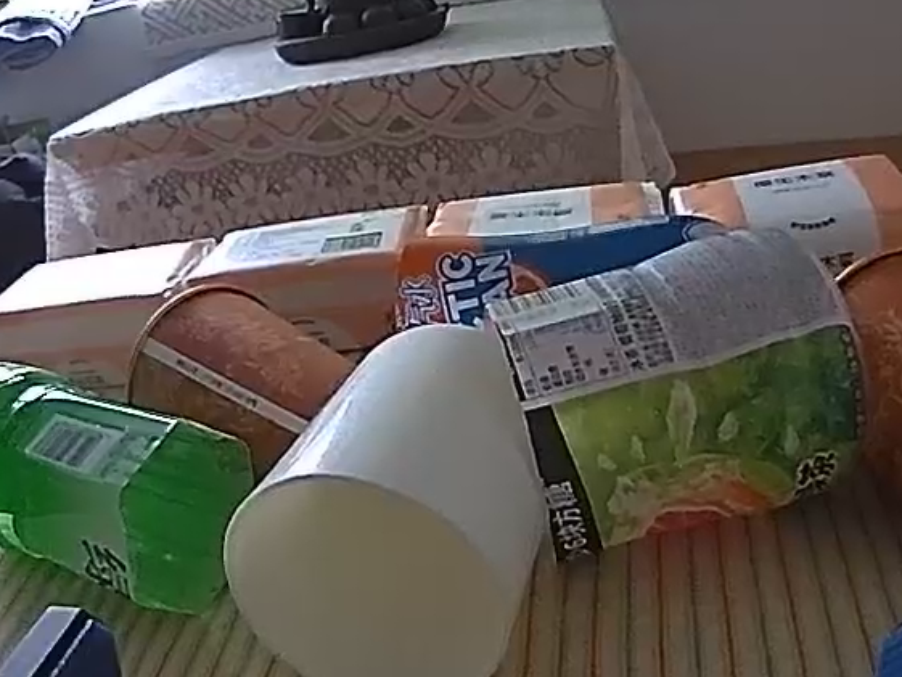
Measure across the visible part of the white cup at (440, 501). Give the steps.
Actual size ≈ 9.2 cm
Endpoints: (299, 672), (520, 406)
Apparent size = √((520 − 299)² + (672 − 406)²) = 346 px
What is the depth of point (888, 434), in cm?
27.2
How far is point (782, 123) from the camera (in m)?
1.767
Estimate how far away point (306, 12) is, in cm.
131.0
